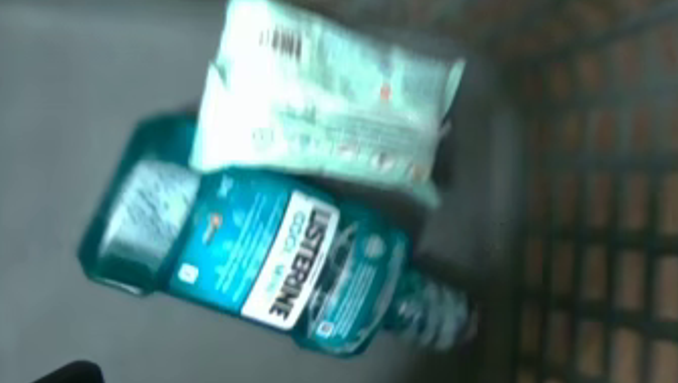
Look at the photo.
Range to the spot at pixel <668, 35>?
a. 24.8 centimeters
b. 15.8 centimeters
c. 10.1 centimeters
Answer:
a.
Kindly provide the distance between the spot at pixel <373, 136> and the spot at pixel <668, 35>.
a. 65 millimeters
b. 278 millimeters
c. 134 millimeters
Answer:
c.
